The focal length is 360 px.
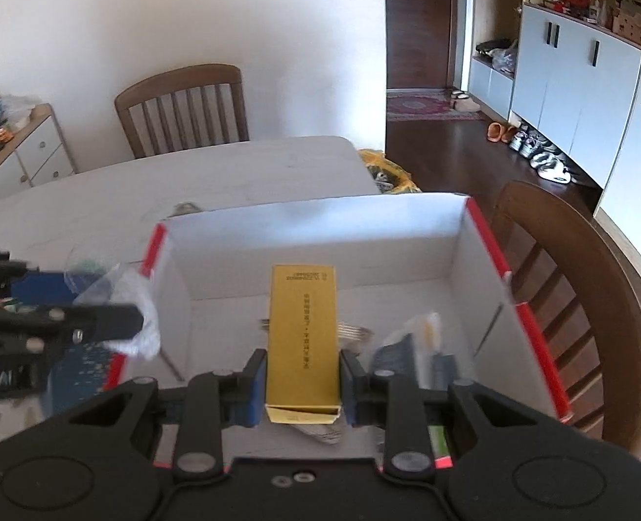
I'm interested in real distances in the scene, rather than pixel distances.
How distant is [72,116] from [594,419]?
1.692 metres

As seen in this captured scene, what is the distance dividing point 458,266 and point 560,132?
6.694 ft

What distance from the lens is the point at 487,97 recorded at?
2416 mm

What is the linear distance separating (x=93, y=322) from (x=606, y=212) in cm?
211.6

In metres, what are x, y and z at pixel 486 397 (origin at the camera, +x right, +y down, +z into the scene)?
(0.042, 0.034, 0.080)

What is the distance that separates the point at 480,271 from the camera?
0.925 feet

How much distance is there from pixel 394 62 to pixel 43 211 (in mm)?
2857

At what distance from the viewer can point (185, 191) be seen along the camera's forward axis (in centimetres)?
53.5

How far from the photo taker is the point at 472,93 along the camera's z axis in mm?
2601

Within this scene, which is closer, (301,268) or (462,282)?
(301,268)

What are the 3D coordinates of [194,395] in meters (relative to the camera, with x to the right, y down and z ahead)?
(-0.030, 0.033, 0.081)

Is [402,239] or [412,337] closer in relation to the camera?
[412,337]

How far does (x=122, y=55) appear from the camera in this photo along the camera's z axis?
100.3 cm

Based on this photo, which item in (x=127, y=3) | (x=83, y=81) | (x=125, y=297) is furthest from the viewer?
(x=83, y=81)

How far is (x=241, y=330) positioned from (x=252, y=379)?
251 millimetres

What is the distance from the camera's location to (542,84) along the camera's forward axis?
1745 mm

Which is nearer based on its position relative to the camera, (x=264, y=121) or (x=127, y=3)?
(x=127, y=3)

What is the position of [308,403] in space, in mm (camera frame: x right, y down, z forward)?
(-4, 51, 123)

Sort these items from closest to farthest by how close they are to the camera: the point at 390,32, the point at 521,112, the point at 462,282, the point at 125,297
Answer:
the point at 125,297, the point at 462,282, the point at 521,112, the point at 390,32

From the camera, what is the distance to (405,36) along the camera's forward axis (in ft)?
8.219

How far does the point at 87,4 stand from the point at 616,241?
2.535 meters

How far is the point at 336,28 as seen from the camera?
3.552ft

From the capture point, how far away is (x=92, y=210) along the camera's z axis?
525mm
